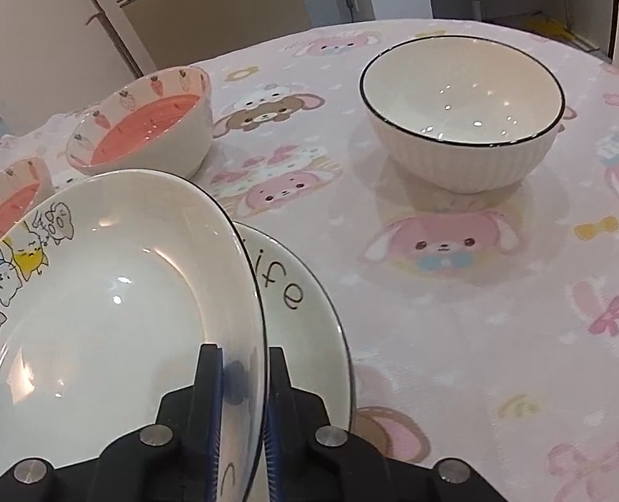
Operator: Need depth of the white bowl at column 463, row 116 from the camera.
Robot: 24.2 cm
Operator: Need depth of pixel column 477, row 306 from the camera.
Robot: 18.9 cm
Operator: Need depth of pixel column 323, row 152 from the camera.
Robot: 28.1 cm
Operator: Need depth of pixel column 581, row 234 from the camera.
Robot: 19.6 cm
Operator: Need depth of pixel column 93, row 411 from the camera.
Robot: 14.7 cm
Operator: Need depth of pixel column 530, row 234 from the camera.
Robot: 20.5 cm
